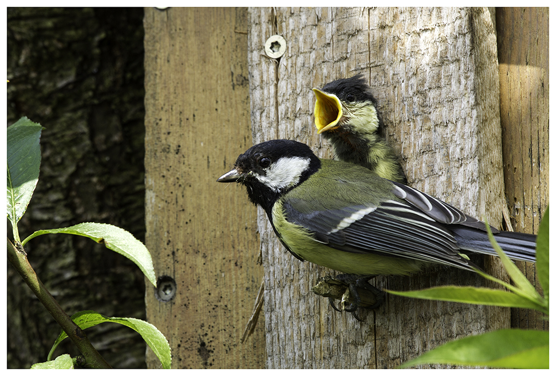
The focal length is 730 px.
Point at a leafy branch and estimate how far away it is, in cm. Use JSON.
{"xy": [91, 230], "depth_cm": 26.3}
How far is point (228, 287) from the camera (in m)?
0.372
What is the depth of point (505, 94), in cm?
31.8
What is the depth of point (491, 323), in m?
0.289
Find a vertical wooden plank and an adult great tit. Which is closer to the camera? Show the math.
Vertical wooden plank: at (192, 189), depth ~ 37.7 cm
Adult great tit: at (361, 215), depth ~ 30.3 cm
Depths: 30.3 < 37.7
Answer: adult great tit
